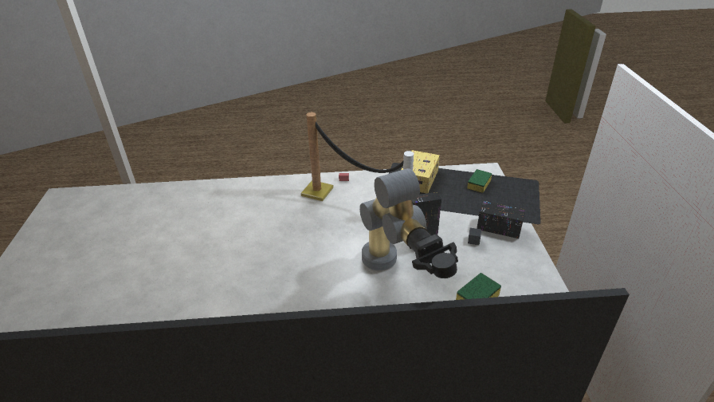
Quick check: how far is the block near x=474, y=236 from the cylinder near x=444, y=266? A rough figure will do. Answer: The block near x=474, y=236 and the cylinder near x=444, y=266 sit about 0.4 m from each other.
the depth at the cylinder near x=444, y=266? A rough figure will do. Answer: The estimated depth of the cylinder near x=444, y=266 from the camera is 1.1 m.
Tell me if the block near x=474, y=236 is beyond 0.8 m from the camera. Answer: Yep.
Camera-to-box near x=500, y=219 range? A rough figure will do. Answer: Looking through the camera, the box near x=500, y=219 is about 1.5 m away.
